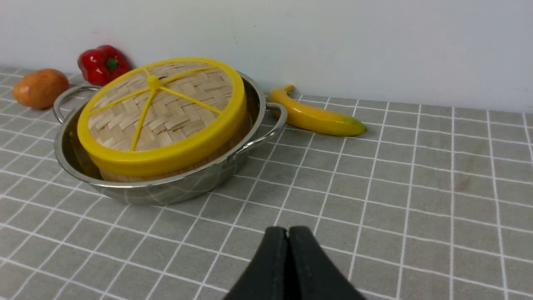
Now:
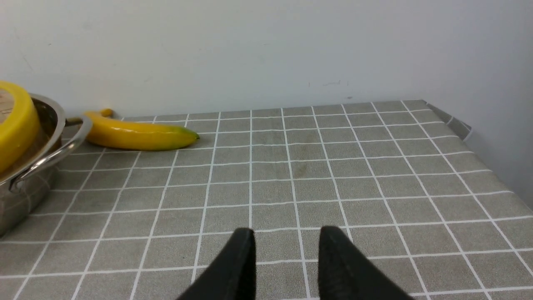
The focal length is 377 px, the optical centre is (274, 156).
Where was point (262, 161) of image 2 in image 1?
[425, 165]
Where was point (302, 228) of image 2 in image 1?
[455, 246]
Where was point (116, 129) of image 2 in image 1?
[298, 111]
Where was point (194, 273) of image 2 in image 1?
[353, 259]
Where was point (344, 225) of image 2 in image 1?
[499, 253]
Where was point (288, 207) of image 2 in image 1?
[444, 220]
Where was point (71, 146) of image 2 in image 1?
[272, 133]
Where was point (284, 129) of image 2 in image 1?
[452, 133]
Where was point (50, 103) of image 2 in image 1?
[253, 85]
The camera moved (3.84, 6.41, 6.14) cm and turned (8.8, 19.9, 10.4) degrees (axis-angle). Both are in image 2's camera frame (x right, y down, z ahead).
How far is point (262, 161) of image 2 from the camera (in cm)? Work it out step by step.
Same point in image 1: (425, 165)
Lens distortion: small
With the camera's turn undone = (425, 165) rotated by (-8.8, -19.9, -10.4) degrees = (292, 207)
Disparity in y = 207 - 161 = 46 px
Pixels from centre = 207 - 156 = 51 px
Depth = (focal length × move down - pixels from centre × move ahead) / disparity = (377 × 6.41 - 51 × 6.14) / 46 = (2416.57 - 313.14) / 46 = 2103.43 / 46 = 45.7 cm
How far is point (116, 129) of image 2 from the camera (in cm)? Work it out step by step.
Same point in image 1: (298, 111)
Lens distortion: small
With the camera's turn undone = (298, 111) rotated by (-8.8, -19.9, -10.4) degrees = (161, 177)
Disparity in y = 177 - 129 = 48 px
Pixels from centre = 177 - 156 = 21 px
Depth = (focal length × move down - pixels from centre × move ahead) / disparity = (377 × 6.41 - 21 × 6.14) / 48 = (2416.57 - 128.94) / 48 = 2287.63 / 48 = 47.7 cm
